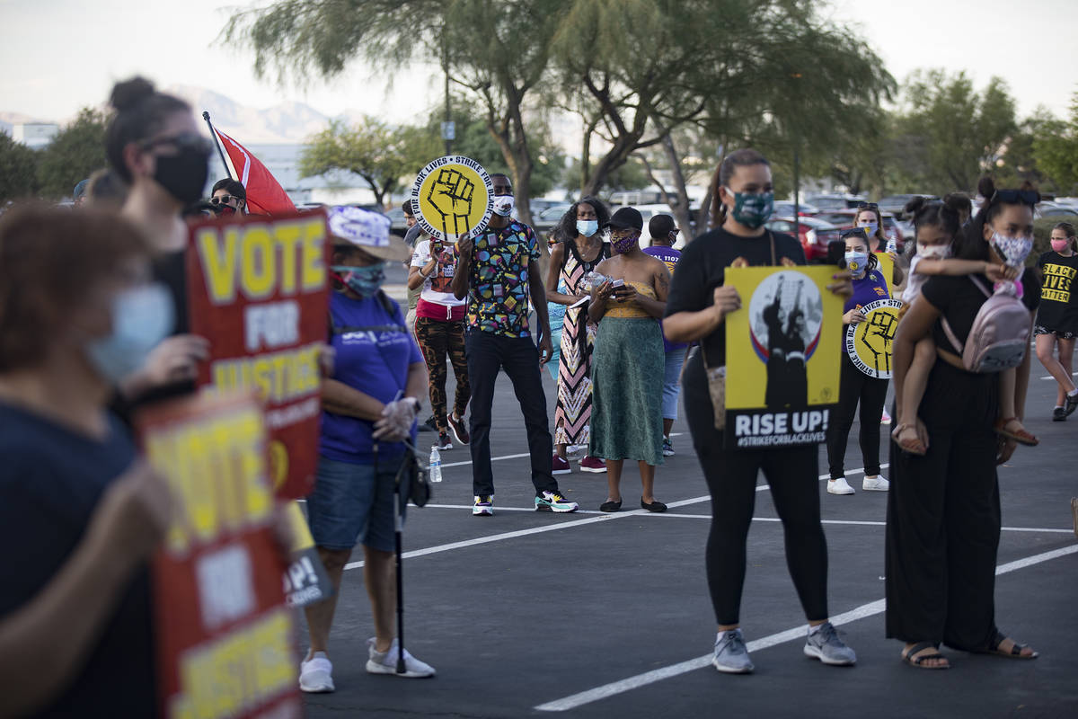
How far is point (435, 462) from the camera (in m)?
10.141
